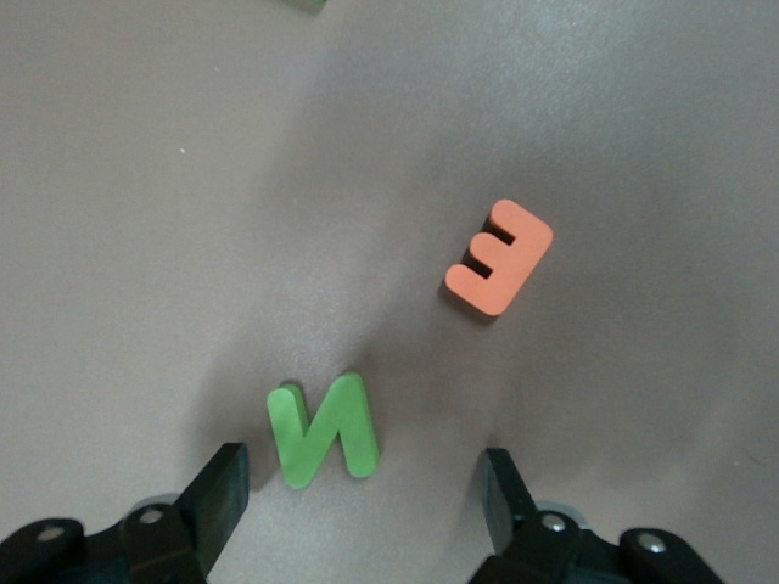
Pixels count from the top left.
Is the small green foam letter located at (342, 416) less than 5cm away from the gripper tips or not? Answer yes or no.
Yes.
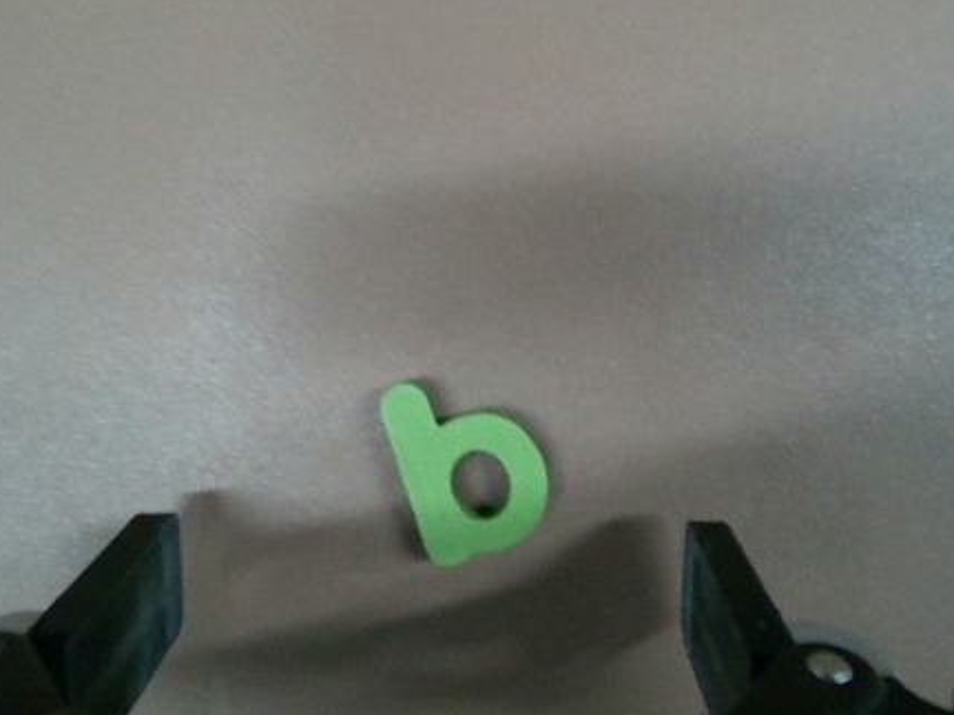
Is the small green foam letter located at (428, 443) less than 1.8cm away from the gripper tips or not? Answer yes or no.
No.
